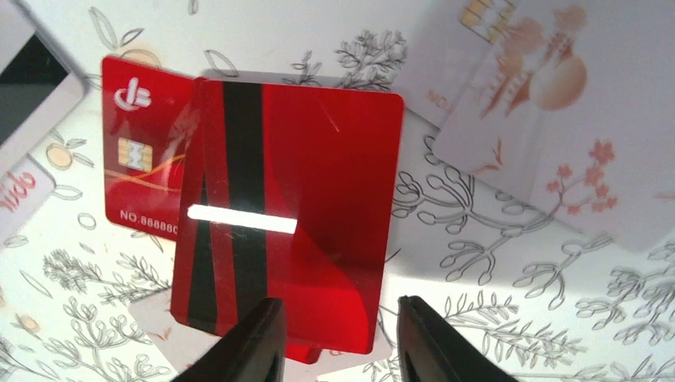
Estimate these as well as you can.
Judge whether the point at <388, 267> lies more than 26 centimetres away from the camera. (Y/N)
N
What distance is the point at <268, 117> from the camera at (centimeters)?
9.1 centimetres
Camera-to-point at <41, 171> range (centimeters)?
11.0 centimetres
